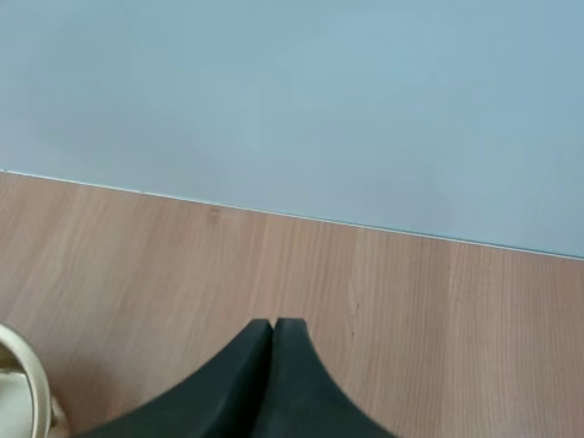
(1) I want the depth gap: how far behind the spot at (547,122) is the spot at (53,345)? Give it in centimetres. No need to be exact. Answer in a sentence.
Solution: The depth of the spot at (53,345) exceeds that of the spot at (547,122) by 12 cm.
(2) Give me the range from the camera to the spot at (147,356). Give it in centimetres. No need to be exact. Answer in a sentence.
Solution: The distance from the camera to the spot at (147,356) comes out to 38 cm.
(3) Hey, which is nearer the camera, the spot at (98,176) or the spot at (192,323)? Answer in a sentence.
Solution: Between the spot at (98,176) and the spot at (192,323), the one closer to the camera is the spot at (192,323).
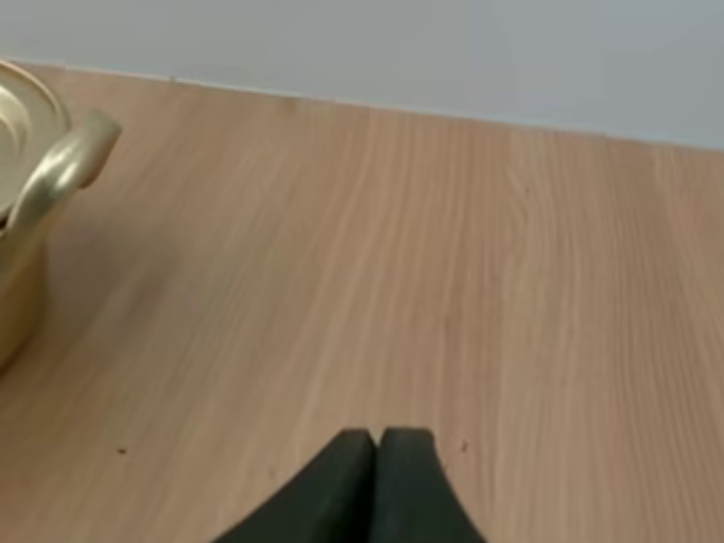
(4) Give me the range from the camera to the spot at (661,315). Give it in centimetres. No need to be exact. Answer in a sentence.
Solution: The distance from the camera to the spot at (661,315) comes out to 34 cm.
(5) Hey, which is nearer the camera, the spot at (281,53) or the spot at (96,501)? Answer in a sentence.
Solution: Between the spot at (281,53) and the spot at (96,501), the one closer to the camera is the spot at (96,501).
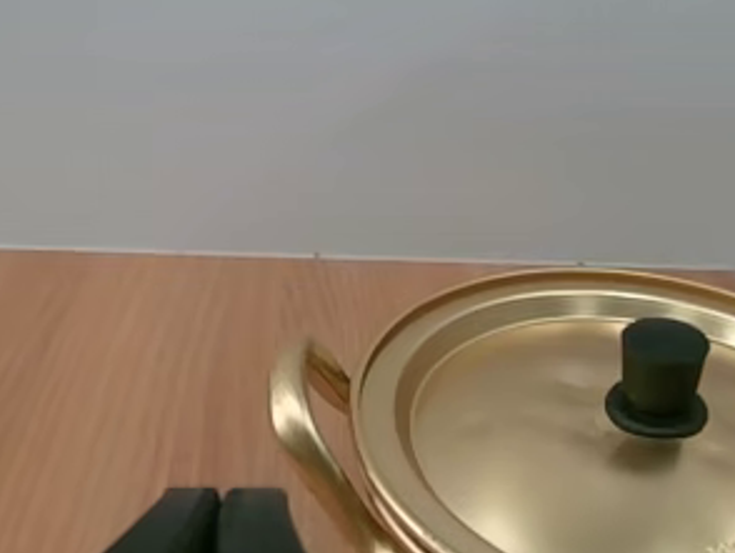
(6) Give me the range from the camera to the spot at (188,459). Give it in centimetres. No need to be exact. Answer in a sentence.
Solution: The distance from the camera to the spot at (188,459) comes out to 36 cm.
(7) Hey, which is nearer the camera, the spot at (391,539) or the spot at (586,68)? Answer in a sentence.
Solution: Between the spot at (391,539) and the spot at (586,68), the one closer to the camera is the spot at (391,539).
